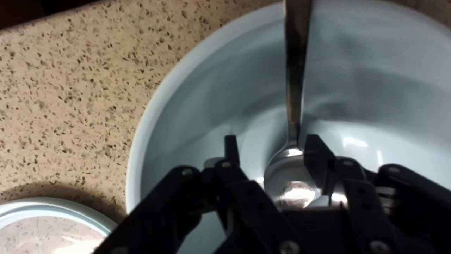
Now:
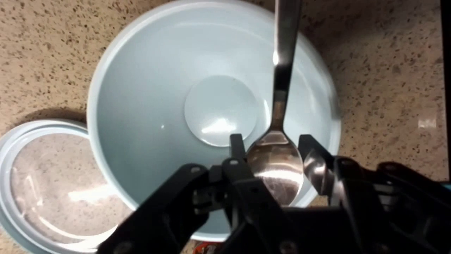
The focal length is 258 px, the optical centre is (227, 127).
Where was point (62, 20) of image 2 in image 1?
[62, 73]
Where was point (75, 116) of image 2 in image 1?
[68, 193]
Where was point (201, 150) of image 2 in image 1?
hidden
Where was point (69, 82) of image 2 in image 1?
[63, 150]
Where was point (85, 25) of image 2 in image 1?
[91, 79]
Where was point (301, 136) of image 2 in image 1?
moved
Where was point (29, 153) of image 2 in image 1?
[0, 242]
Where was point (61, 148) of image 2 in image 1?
[45, 235]
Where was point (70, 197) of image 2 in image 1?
out of view
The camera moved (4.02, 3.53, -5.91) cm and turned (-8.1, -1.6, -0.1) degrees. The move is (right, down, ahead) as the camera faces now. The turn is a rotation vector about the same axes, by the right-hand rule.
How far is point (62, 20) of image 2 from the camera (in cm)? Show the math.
In image 1: (62, 73)
Lens distortion: small
With the camera's turn undone = (62, 73) rotated by (8.1, 1.6, 0.1) degrees = (66, 35)
Shift in y = 35 - 20 = 15 px
Pixels from centre = 35 - 127 = -92 px
Depth = (focal length × move down - pixels from centre × move ahead) / shift = (258 × 3.53 - (-92) × (-5.91)) / 15 = (910.74 - 543.72) / 15 = 367.02 / 15 = 24.5 cm
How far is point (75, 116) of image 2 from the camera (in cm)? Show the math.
In image 1: (68, 193)
Lens distortion: small
With the camera's turn undone = (68, 193) rotated by (8.1, 1.6, 0.1) degrees = (82, 154)
Shift in y = 154 - 116 = 38 px
Pixels from centre = 154 - 127 = 27 px
Depth = (focal length × move down - pixels from centre × move ahead) / shift = (258 × 3.53 - 27 × (-5.91)) / 38 = (910.74 - (-159.57)) / 38 = 1070.31 / 38 = 28.2 cm
